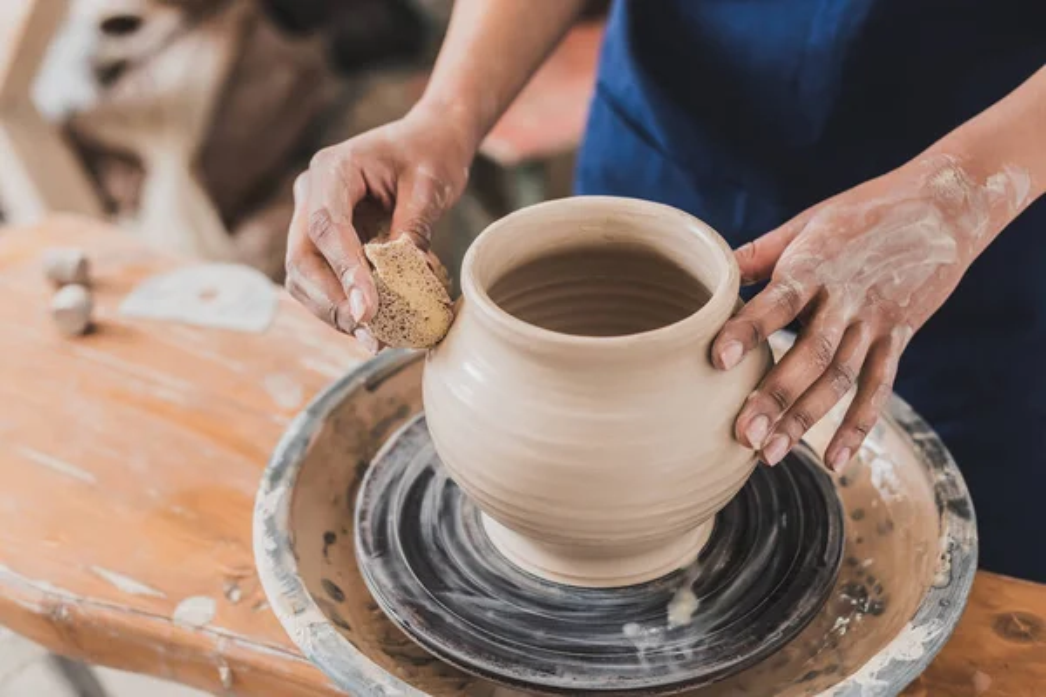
Relative to the camera, the sponge @ column 408, row 295 sits at a depth of 31.4 inches.
Side to side, the width of the sponge @ column 408, row 295 is about 2.1 inches.
distance from the sponge @ column 408, row 295 to the clay pot @ column 595, row 389 is roughly 4.3 inches
